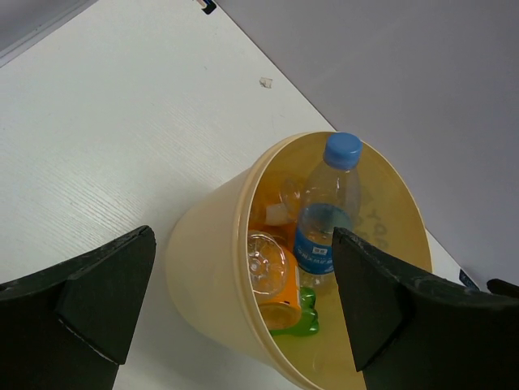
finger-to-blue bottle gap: 196 mm
